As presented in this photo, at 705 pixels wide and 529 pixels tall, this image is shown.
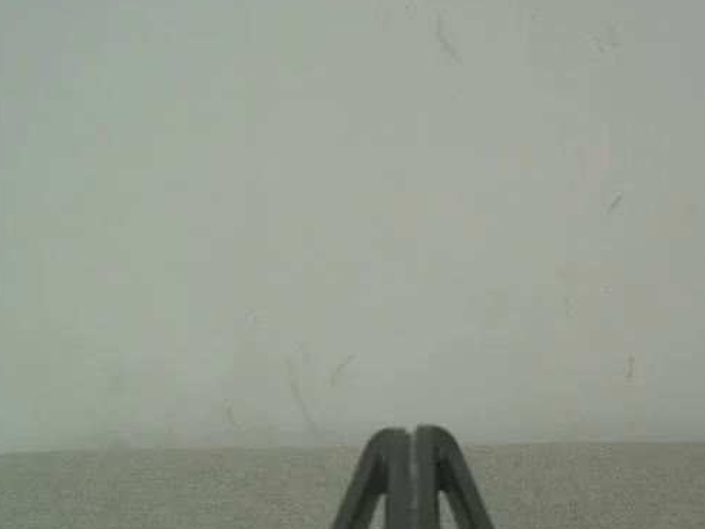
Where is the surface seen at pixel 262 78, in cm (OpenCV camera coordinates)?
(-5.7, -12.0, 48.6)

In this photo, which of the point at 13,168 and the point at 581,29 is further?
the point at 13,168

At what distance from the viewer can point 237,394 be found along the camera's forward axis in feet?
1.91

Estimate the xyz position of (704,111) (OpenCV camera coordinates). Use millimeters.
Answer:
(234, -103, 459)

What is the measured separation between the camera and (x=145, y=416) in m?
0.60

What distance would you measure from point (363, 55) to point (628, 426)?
35.3 centimetres

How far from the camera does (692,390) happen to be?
534 millimetres

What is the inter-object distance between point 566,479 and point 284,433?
0.936 feet

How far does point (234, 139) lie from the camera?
504 millimetres

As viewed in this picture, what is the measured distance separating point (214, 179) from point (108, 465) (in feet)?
0.67

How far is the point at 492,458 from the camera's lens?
39.7 cm

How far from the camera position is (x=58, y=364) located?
0.59 meters

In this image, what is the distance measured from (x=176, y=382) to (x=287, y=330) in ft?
0.34

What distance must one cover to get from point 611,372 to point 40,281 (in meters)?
0.44

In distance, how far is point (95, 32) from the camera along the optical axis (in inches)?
19.19

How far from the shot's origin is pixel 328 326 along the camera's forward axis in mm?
550

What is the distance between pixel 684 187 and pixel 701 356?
140 millimetres

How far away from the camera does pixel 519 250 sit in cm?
51.0

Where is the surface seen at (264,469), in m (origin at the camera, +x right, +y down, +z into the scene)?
(-0.052, 0.123, 0.419)

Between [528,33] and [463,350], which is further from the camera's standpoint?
[463,350]
